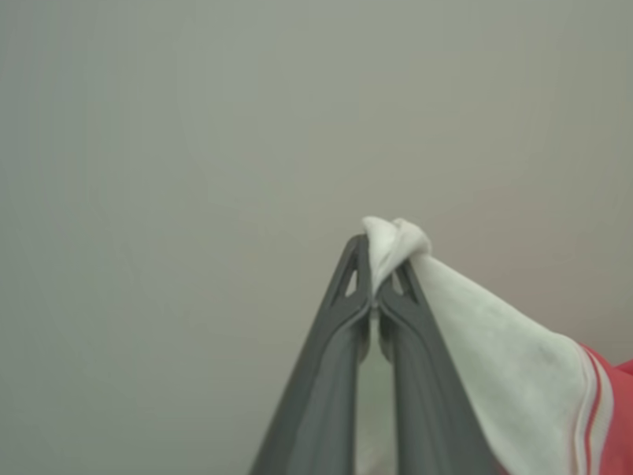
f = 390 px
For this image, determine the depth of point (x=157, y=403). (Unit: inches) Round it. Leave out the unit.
16
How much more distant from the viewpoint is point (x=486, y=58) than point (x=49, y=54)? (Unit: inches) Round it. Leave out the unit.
3
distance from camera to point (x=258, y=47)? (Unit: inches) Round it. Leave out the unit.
12
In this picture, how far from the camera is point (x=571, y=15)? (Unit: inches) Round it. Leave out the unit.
14
